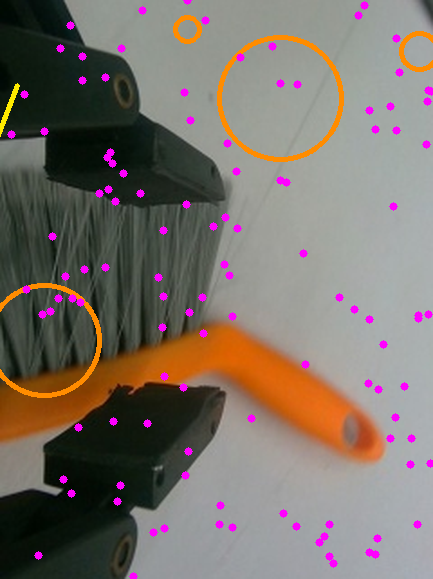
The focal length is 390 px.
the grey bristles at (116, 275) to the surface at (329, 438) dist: 0.129 metres
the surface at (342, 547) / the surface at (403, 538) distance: 0.048 metres
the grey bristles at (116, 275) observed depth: 0.143 metres
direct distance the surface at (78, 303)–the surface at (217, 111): 0.109 metres
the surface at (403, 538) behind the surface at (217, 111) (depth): 0.048 metres
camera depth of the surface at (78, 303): 0.132 metres
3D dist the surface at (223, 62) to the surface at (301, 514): 0.217 metres
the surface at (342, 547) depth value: 0.203 metres
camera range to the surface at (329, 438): 0.194 metres
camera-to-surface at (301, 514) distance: 0.191 metres
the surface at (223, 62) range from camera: 0.180 metres
